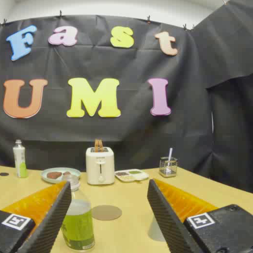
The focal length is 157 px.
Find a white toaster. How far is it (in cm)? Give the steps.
Pixel: (100, 165)
Opposite edges: (86, 166), (114, 165)
Span in the image = √((114 - 86)² + (166 - 165)²) = 28 px
Real span ≈ 11.6 cm
Depth = focal length · real span / span in the image = 157 · 11.6 / 28 = 65.0 cm
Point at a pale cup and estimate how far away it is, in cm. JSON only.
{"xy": [155, 230], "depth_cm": 23.4}
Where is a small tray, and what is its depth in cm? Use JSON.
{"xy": [131, 175], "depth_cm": 69.5}
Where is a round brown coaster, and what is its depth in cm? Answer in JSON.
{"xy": [106, 212], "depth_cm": 37.2}
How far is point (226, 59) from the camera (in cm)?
78.3
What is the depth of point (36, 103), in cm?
87.6
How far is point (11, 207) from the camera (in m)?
0.078
